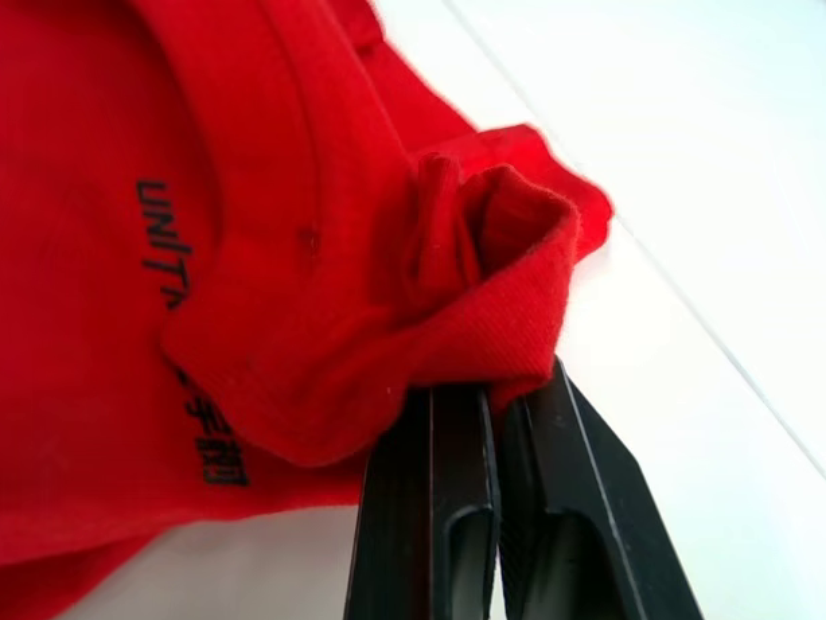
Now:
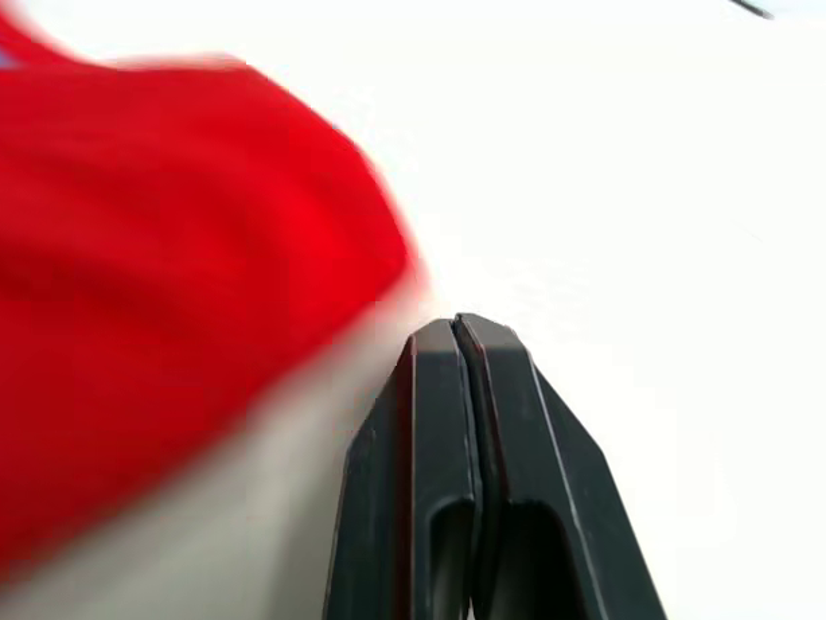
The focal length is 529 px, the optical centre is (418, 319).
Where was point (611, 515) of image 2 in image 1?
on the gripper
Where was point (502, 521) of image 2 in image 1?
on the gripper
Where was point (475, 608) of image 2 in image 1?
on the gripper
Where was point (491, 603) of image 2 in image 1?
on the gripper
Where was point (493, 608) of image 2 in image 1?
on the gripper
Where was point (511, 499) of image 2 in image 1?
on the gripper
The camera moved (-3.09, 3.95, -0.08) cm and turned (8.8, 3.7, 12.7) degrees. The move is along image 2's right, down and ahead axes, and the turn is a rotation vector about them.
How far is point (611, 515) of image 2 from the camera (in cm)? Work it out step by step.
Match in image 1: it moves with the camera, so can't triangulate
Depth by eye: about 5.7 cm
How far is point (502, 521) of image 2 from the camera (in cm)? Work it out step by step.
Match in image 1: it moves with the camera, so can't triangulate
Depth by eye: about 5.8 cm
